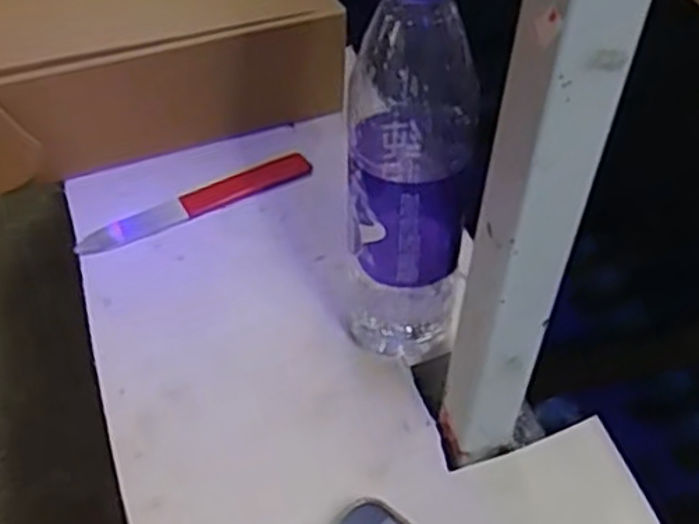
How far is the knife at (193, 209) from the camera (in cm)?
57.8
